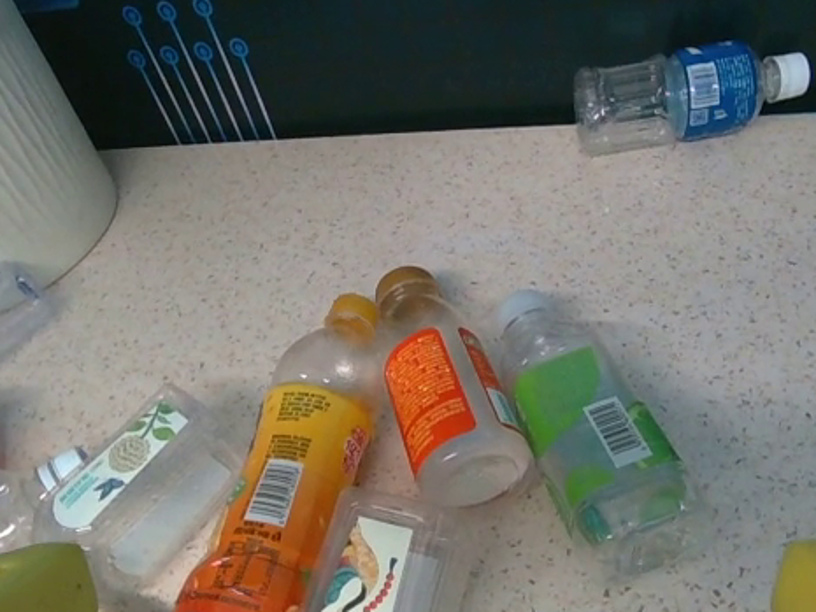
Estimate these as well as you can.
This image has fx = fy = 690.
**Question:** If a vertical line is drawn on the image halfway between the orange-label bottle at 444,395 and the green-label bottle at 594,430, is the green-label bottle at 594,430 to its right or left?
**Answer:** right

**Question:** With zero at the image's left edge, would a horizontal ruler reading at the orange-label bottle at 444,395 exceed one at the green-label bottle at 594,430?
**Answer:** no

